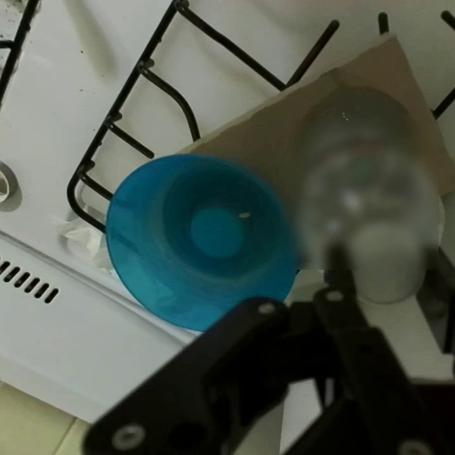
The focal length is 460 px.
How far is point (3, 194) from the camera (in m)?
0.472
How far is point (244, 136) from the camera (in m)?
0.298
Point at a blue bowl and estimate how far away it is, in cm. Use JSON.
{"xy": [200, 237], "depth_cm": 33.2}
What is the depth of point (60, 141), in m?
0.446
